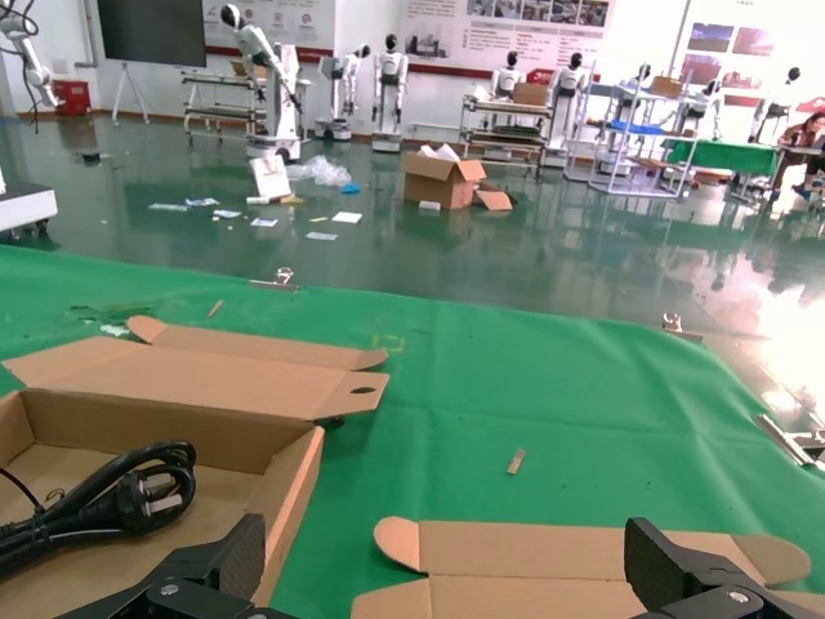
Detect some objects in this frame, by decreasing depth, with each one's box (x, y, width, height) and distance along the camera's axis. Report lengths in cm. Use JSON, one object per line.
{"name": "white humanoid robot", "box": [315, 45, 56, 96], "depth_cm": 567.4}
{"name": "red box", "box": [53, 80, 39, 36], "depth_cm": 554.6}
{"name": "white humanoid robot", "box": [373, 34, 36, 118], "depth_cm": 553.7}
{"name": "white humanoid robot", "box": [482, 52, 44, 109], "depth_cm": 551.2}
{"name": "brown cardboard box", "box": [513, 83, 35, 24], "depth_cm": 547.4}
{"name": "black display screen", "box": [98, 0, 108, 67], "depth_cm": 541.9}
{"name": "white humanoid robot", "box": [544, 53, 43, 115], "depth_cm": 530.5}
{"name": "white humanoid robot", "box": [597, 63, 55, 112], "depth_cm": 523.7}
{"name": "white humanoid robot", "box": [220, 4, 82, 158], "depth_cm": 519.2}
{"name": "white humanoid robot", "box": [657, 80, 67, 61], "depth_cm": 508.4}
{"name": "brown cardboard box", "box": [650, 76, 33, 22], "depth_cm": 499.1}
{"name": "white humanoid robot", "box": [749, 67, 52, 77], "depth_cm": 495.5}
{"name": "clear plastic bag", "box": [286, 156, 66, 31], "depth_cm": 482.4}
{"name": "brown cardboard box", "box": [402, 153, 84, 56], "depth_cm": 409.0}
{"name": "white humanoid robot", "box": [0, 0, 59, 237], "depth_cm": 253.8}
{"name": "open cardboard box", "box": [0, 317, 389, 302], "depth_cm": 40.4}
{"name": "brown cardboard box", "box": [351, 517, 460, 102], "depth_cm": 33.8}
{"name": "black power cable", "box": [0, 441, 196, 137], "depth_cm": 32.5}

